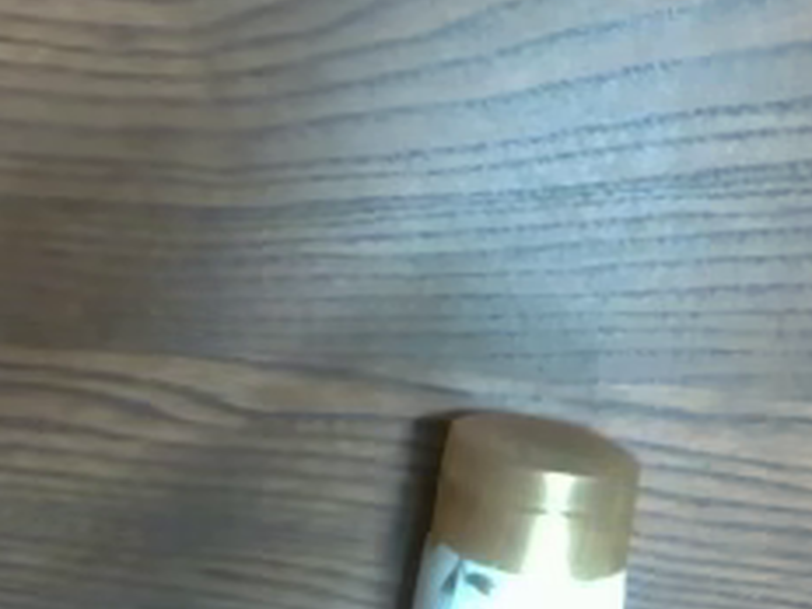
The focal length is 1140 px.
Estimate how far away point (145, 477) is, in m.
0.302
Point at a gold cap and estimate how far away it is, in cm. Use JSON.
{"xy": [533, 481], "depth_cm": 26.0}
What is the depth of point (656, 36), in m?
0.314
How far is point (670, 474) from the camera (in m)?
0.307
